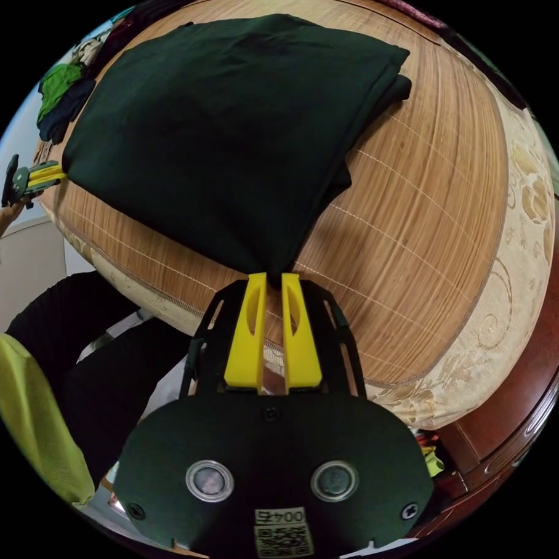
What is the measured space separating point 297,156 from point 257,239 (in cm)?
8.8

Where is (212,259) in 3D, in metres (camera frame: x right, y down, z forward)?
(-0.071, -0.021, 0.173)

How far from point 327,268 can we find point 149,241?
0.213 metres

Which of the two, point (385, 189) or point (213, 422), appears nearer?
point (213, 422)

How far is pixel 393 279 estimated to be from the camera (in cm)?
16.2

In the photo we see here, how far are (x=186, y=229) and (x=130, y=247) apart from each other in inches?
4.15

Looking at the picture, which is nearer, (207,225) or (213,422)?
(213,422)

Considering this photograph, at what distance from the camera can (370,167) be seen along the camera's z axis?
13.3cm

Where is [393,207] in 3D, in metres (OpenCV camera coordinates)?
(0.114, -0.073, 0.142)

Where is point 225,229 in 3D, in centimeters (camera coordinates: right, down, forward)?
(-5.3, -4.9, 16.0)

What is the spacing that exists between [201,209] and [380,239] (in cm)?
18.3

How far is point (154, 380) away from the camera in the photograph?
272 mm

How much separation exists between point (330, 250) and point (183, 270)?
164 millimetres

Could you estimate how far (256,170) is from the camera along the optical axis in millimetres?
143

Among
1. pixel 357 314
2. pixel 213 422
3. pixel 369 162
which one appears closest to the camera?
pixel 213 422

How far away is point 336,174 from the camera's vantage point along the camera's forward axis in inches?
5.40

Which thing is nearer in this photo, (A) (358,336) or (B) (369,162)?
(B) (369,162)

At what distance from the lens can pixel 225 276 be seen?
0.179 m

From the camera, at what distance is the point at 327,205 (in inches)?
5.87

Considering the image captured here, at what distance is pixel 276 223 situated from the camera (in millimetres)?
153

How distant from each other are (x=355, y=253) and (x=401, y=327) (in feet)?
0.372

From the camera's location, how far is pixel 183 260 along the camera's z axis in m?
0.178

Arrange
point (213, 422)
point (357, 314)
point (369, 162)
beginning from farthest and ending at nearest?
point (357, 314), point (369, 162), point (213, 422)
